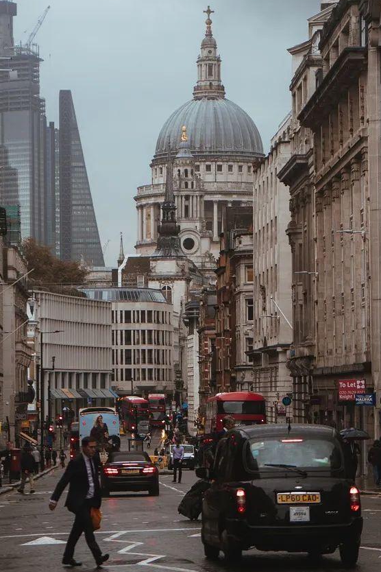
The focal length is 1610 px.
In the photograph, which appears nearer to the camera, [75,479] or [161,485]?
[75,479]

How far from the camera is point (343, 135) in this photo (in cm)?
7857

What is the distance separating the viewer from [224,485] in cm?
1978

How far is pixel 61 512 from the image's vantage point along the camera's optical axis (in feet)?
120

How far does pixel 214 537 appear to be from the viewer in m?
20.3

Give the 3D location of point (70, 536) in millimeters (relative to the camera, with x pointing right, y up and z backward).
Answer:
(-1528, -3201, -20539)

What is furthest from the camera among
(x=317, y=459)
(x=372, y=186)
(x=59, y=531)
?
(x=372, y=186)

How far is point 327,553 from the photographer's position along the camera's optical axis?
832 inches

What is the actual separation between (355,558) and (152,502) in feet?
75.2

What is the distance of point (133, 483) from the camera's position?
47057mm

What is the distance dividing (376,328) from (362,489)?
20.5m

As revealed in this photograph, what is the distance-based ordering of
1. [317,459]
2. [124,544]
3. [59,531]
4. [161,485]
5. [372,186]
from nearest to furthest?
[317,459]
[124,544]
[59,531]
[161,485]
[372,186]

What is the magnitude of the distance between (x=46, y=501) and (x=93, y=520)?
79.3 feet

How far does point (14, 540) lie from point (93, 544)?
704cm

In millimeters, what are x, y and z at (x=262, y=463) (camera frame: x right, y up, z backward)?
(855, -2123, -19246)

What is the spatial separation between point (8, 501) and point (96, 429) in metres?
31.2

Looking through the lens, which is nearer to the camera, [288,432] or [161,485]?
[288,432]

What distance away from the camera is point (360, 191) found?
74.1 m

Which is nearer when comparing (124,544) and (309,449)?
(309,449)

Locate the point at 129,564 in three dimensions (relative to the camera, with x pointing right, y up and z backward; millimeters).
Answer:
(-789, -3578, -20701)

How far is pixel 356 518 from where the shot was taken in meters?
18.9

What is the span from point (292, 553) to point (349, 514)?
307 cm

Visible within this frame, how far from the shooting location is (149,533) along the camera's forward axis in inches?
1072
